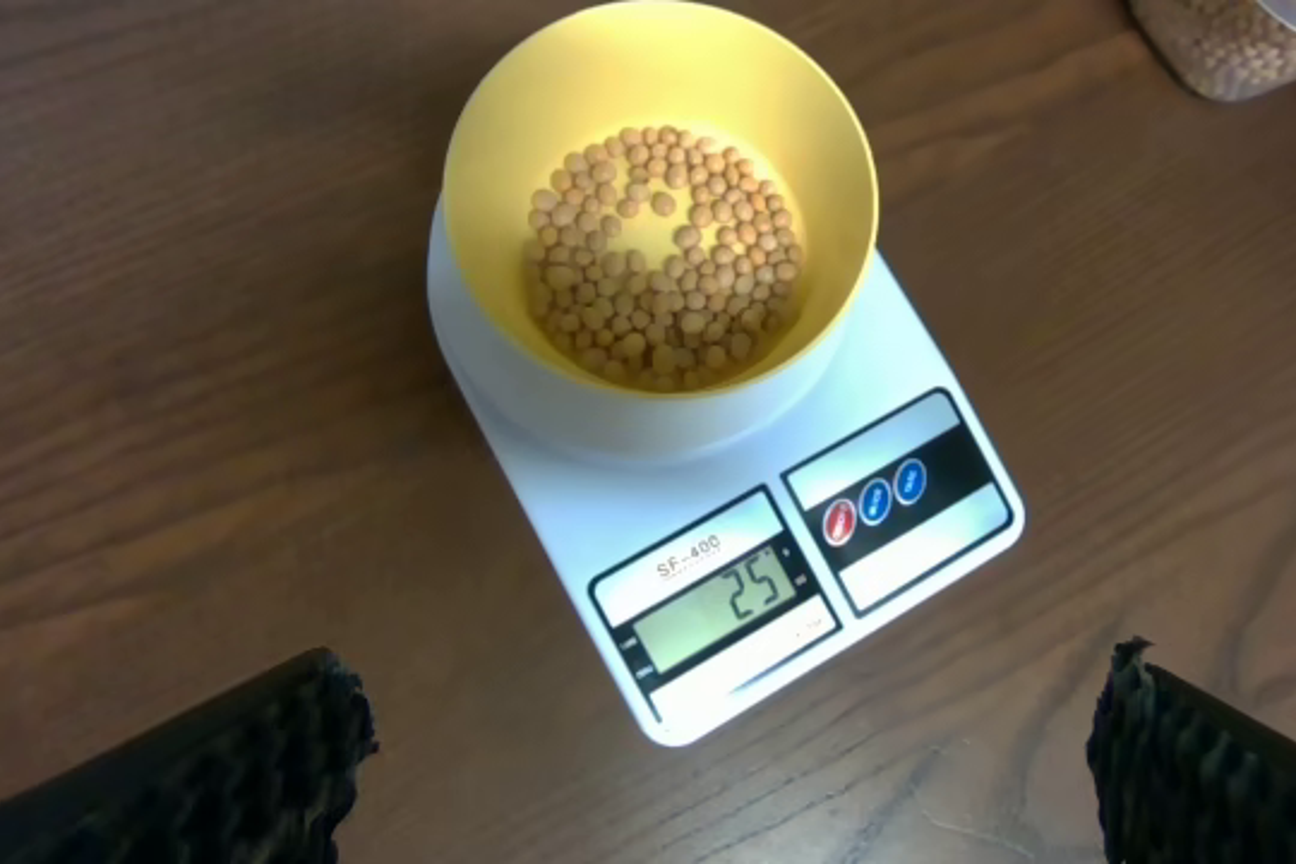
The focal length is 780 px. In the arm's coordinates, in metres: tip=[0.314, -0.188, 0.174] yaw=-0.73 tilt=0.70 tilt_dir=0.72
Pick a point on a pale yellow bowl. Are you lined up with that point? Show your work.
Pale yellow bowl: pixel (637, 63)
Spot straight below the gripper: (683, 656)
Gap right in the picture ≈ -0.019 m
Gap up in the picture ≈ 0.175 m
Picture right, in the arm's axes = (cos(yaw), sin(yaw)) = (cos(-0.73), sin(-0.73)) = (0.745, -0.667)
Picture up, in the arm's axes = (-sin(yaw), cos(yaw)) = (0.667, 0.745)
Move = gap right · picture right + gap up · picture up = -0.019 · (0.745, -0.667) + 0.175 · (0.667, 0.745) = (0.103, 0.143) m
New position = tip + move = (0.314, -0.188) + (0.103, 0.143) = (0.417, -0.045) m
Length of the move = √(0.103² + 0.143²) = 0.176 m
Lined up (within 0.02 m)? 0.176 ≥ 0.02, so no
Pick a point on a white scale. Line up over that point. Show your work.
White scale: pixel (738, 555)
Spot straight below the gripper: (683, 656)
Gap right in the picture ≈ 0.017 m
Gap up in the picture ≈ 0.032 m
Picture right, in the arm's axes = (cos(yaw), sin(yaw)) = (cos(-0.73), sin(-0.73)) = (0.745, -0.667)
Picture up, in the arm's axes = (-sin(yaw), cos(yaw)) = (0.667, 0.745)
Move = gap right · picture right + gap up · picture up = 0.017 · (0.745, -0.667) + 0.032 · (0.667, 0.745) = (0.034, 0.013) m
New position = tip + move = (0.314, -0.188) + (0.034, 0.013) = (0.348, -0.175) m
Length of the move = √(0.034² + 0.013²) = 0.036 m
Lined up before the move (within 0.02 m)? 0.036 ≥ 0.02, so no
